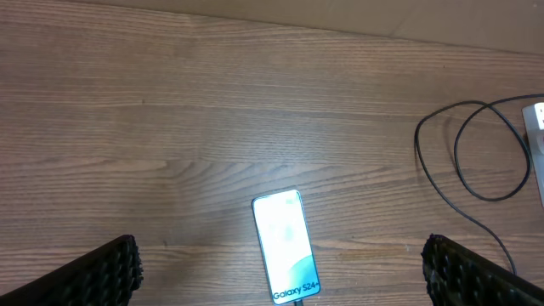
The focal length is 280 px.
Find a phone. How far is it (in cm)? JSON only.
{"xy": [278, 211], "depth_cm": 42.5}
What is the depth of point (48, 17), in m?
0.427
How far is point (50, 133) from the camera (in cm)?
39.6
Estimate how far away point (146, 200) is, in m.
0.402
